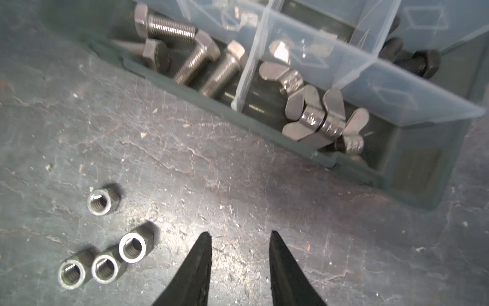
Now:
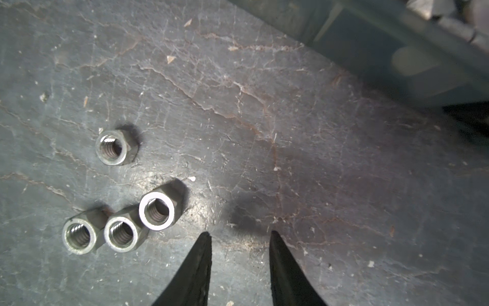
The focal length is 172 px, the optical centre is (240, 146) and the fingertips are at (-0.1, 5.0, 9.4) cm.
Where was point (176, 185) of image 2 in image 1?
[148, 226]
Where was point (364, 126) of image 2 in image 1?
[278, 172]
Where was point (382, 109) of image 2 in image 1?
[289, 159]
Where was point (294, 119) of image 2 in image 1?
[231, 170]
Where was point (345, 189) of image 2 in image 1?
[271, 218]
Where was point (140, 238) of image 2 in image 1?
[120, 270]
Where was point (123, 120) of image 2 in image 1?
[109, 179]
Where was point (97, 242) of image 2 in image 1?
[85, 277]
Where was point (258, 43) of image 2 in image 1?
[203, 121]
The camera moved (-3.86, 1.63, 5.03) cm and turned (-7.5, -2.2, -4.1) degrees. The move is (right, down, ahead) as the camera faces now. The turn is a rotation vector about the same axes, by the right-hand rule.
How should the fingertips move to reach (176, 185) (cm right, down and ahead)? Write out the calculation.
In image 1: (148, 226)
Lens distortion: small
Corrected for the turn = (148, 226) rotated by (7.5, 2.2, 4.1) degrees = (156, 193)
Shift in x = 156 - 176 = -20 px
Pixels from centre = 156 - 240 = -84 px
Depth = (focal length * move right - pixels from centre * move ahead) / shift = (172 * (-3.86) - (-84) * 5.03) / (-20) = (-663.92 - (-422.52)) / (-20) = -241.4 / (-20) = 12.1 cm
Right of the camera = (x - centre x) * depth / focal length = (176 - 240) * 12.1 / 172 = -4.5 cm
Down from the camera = (y - centre y) * depth / focal length = (185 - 146) * 12.1 / 172 = 2.7 cm
From the fingertips = (right, down, depth) - fingertips = (-4.5, 2.7, 12.1) - (-0.1, 5.0, 9.4) = (-4.4, -2.3, 2.7) cm
Would closing now pinch that exact spot? no
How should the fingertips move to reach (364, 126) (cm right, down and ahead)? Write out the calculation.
In image 1: (278, 172)
Lens distortion: small
Corrected for the turn = (278, 172) rotated by (7.5, 2.2, 4.1) degrees = (283, 152)
Shift in x = 283 - 364 = -81 px
Pixels from centre = 283 - 240 = 43 px
Depth = (focal length * move right - pixels from centre * move ahead) / shift = (172 * (-3.86) - 43 * 5.03) / (-81) = (-663.92 - 216.29) / (-81) = -880.21 / (-81) = 10.9 cm
Right of the camera = (x - centre x) * depth / focal length = (364 - 240) * 10.9 / 172 = 7.9 cm
Down from the camera = (y - centre y) * depth / focal length = (126 - 146) * 10.9 / 172 = -1.3 cm
From the fingertips = (right, down, depth) - fingertips = (7.9, -1.3, 10.9) - (-0.1, 5.0, 9.4) = (8.0, -6.3, 1.5) cm
Would closing now pinch that exact spot? no
